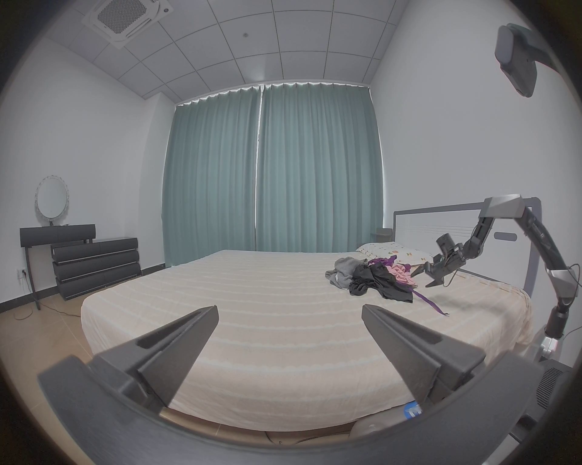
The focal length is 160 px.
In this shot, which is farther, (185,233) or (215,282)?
(185,233)

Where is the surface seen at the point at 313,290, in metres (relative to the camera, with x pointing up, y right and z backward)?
(-0.270, 0.110, -0.707)

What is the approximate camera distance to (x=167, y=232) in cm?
212.6

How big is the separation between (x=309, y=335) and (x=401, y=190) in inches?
69.17

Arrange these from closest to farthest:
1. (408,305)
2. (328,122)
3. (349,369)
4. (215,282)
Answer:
(349,369), (408,305), (215,282), (328,122)

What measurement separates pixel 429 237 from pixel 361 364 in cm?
127.4

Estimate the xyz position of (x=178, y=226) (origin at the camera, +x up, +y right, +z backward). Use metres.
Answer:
(0.089, -1.714, -2.107)

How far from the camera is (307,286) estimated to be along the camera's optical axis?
0.749 m

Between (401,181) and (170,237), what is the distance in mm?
3258

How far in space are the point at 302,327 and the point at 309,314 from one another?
7.6cm

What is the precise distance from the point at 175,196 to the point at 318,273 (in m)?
2.396

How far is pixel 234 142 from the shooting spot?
6.462ft

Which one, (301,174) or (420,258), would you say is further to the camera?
(301,174)

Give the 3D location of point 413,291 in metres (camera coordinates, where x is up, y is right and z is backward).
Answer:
(-0.277, 0.572, -0.588)

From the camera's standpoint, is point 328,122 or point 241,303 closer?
point 241,303

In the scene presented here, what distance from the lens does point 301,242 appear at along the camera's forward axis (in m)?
2.008

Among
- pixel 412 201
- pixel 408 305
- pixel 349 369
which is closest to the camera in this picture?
pixel 349 369

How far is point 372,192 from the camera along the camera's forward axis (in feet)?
6.309

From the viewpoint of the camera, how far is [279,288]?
0.718m

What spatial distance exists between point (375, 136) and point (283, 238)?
1.923 m

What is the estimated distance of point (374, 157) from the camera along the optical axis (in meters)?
1.870

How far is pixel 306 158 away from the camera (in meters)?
1.929

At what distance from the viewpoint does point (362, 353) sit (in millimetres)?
306
